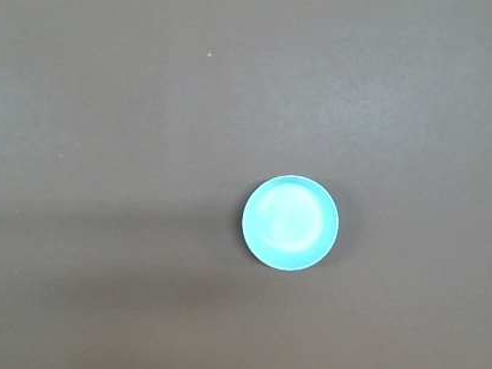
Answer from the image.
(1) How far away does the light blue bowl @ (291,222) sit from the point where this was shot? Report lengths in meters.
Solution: ~0.62 m
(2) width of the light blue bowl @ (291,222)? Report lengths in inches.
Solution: ~5 in
